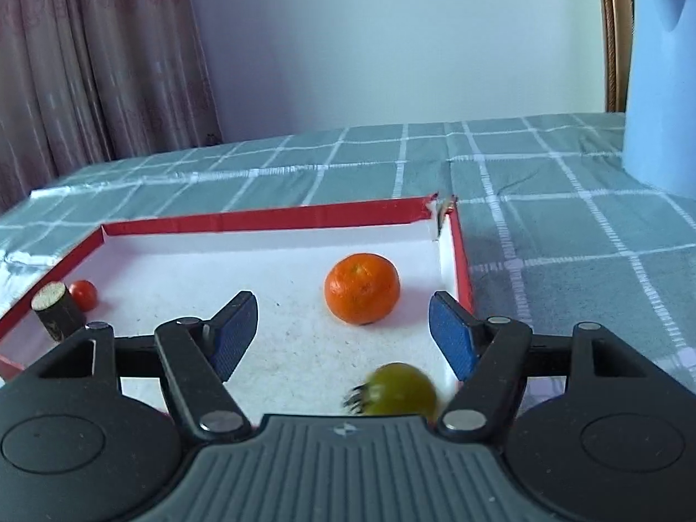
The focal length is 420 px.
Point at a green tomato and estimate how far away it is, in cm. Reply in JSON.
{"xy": [398, 389], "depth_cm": 15.2}
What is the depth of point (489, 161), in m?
0.441
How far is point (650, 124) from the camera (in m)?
0.324
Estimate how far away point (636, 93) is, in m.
0.342
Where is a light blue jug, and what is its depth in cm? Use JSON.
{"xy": [684, 76], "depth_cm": 27.2}
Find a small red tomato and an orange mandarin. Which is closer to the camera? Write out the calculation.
Small red tomato: at (84, 294), depth ≈ 27.8 cm
Orange mandarin: at (361, 287), depth ≈ 22.8 cm
Compare the depths: 22.8 < 27.8
Answer: orange mandarin
